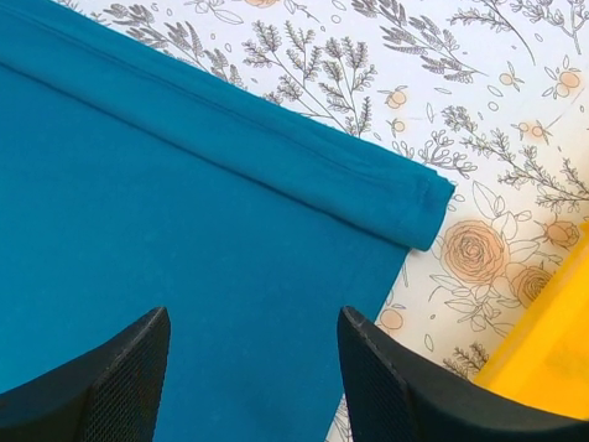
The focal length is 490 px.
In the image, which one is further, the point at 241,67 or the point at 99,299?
the point at 241,67

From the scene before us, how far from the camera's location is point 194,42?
0.319 metres

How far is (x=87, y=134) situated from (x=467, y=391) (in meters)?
0.270

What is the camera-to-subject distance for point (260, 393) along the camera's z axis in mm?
254

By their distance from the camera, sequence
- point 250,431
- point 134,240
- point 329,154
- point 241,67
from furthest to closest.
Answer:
point 241,67, point 329,154, point 134,240, point 250,431

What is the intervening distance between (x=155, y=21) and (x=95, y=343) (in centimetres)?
20.9

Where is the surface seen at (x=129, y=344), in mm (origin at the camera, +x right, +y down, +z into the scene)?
(-37, 28, 106)

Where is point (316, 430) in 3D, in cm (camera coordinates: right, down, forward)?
(1.2, 11.0, 25.1)

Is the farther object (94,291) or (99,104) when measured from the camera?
(99,104)

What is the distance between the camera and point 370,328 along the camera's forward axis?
125 mm

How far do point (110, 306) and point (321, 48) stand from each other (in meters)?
0.209

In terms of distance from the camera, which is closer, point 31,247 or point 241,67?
point 31,247

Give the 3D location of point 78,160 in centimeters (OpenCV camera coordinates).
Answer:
(-12.9, -3.6, 28.4)

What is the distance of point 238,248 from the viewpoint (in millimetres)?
277

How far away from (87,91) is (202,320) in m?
0.157

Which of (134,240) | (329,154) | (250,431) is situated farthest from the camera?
(329,154)

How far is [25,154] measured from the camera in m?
0.282

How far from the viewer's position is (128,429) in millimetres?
98

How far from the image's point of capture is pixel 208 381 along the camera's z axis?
0.829 ft

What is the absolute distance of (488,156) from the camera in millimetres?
313

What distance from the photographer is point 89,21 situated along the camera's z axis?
12.13 inches

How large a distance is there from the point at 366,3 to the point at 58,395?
32.9cm

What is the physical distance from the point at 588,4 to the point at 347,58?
0.573 feet
